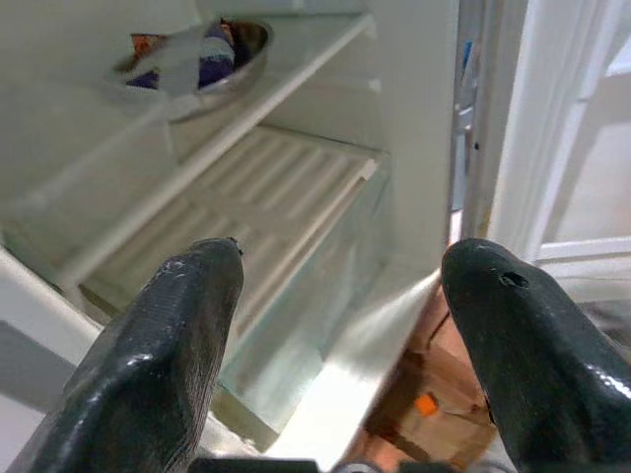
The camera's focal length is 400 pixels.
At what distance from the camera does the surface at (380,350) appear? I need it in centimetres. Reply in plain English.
From the lens, the surface at (380,350) is about 61.0 centimetres away.
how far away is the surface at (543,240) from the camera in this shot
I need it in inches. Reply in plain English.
Looking through the camera, the surface at (543,240) is about 19.5 inches away.
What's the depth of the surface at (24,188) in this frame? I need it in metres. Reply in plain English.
The surface at (24,188) appears at a camera distance of 0.221 metres.
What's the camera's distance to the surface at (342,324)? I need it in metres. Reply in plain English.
The range from the camera to the surface at (342,324) is 0.632 metres.
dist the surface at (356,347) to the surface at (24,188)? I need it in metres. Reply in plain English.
The estimated distance from the surface at (24,188) to the surface at (356,347) is 0.497 metres.
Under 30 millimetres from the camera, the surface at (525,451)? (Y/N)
N
